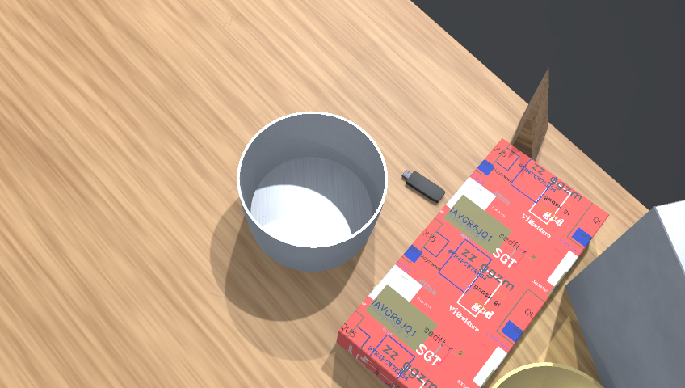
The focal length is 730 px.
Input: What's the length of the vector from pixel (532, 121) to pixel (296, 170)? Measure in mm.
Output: 222 mm
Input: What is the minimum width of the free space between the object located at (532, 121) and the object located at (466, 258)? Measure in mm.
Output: 8 mm
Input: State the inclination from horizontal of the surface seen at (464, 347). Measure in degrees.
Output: 0°
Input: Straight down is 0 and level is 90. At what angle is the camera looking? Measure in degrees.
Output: 24°
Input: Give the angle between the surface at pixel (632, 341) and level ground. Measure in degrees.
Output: 90°
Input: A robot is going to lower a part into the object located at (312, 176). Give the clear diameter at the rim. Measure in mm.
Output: 122 mm
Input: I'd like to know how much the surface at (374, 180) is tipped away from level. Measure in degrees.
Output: 86°
